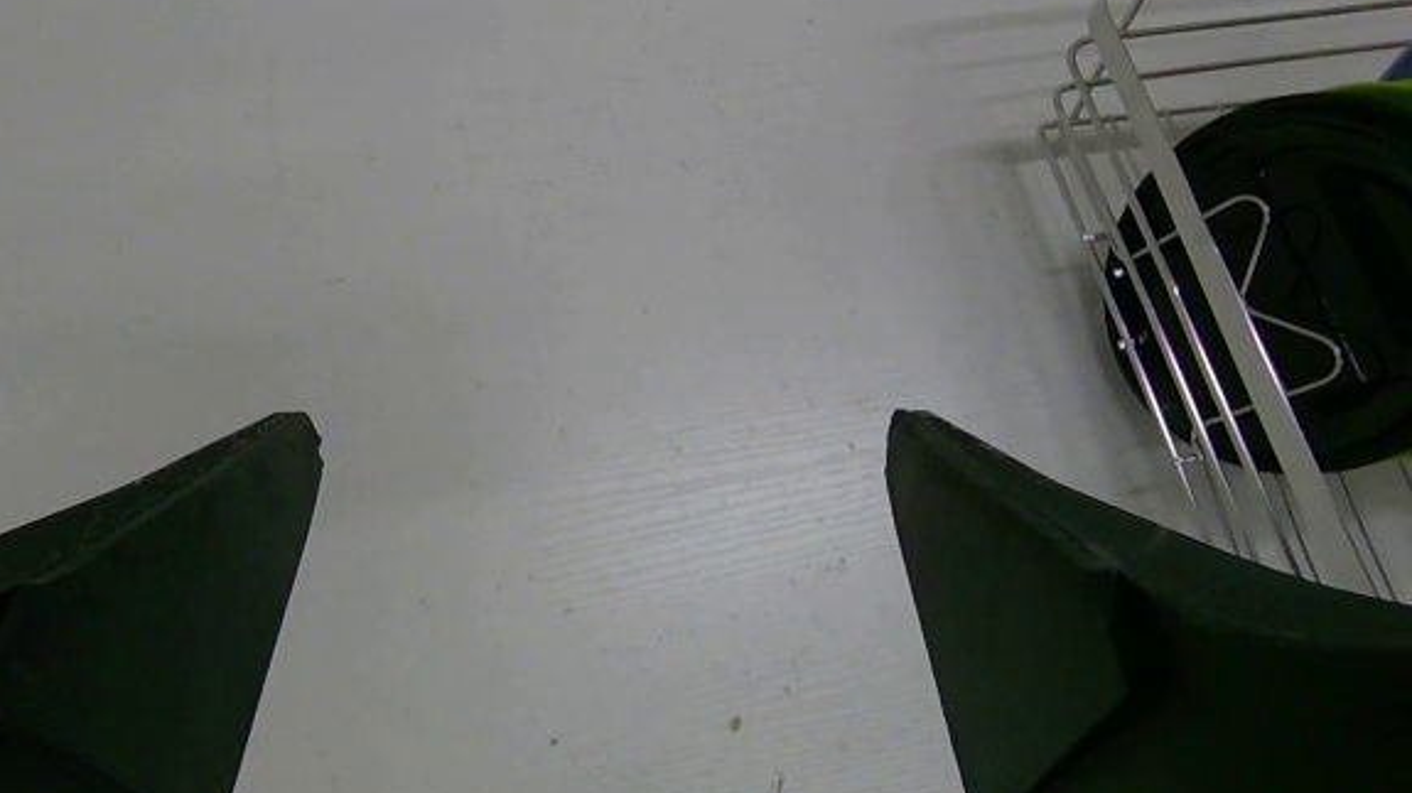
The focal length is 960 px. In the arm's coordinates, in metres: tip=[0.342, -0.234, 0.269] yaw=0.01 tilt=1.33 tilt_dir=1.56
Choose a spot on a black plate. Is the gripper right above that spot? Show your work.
Black plate: at (1327, 155)
Where the gripper would land: (560, 642)
Offset right in the picture ~ 0.286 m
Offset up in the picture ~ 0.166 m
Picture right, in the arm's axes = (cos(yaw), sin(yaw)) = (cos(0.01), sin(0.01)) = (1.000, 0.010)
Picture up, in the arm's axes = (-sin(yaw), cos(yaw)) = (-0.010, 1.000)
Move = offset right * picture right + offset up * picture up = 0.286 * (1.000, 0.010) + 0.166 * (-0.010, 1.000) = (0.284, 0.169) m
Target = tip + move = (0.342, -0.234) + (0.284, 0.169) = (0.626, -0.065) m
Distance to move = sqrt(0.284**2 + 0.169**2) = 0.330 m
Lined up (within 0.02 m)? 0.330 >= 0.02, so no
